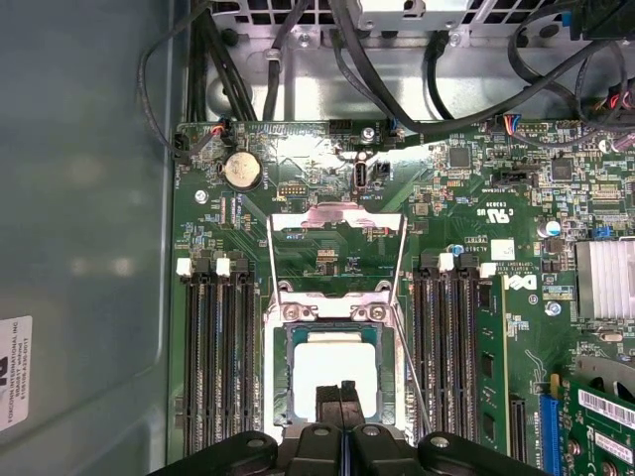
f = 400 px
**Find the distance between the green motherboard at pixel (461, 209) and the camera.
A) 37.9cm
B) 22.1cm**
B) 22.1cm

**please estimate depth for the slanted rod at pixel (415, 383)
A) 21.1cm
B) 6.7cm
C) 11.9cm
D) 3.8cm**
A) 21.1cm

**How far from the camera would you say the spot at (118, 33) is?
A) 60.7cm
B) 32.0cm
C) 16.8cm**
C) 16.8cm

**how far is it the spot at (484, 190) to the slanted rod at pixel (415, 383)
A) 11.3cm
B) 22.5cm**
A) 11.3cm

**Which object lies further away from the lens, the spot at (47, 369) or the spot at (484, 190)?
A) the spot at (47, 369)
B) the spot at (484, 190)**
B) the spot at (484, 190)

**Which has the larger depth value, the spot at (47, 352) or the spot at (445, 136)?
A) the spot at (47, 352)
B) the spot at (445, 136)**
B) the spot at (445, 136)

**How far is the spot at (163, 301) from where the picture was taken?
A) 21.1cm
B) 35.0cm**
A) 21.1cm

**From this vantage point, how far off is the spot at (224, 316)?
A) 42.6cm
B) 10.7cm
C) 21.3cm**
C) 21.3cm

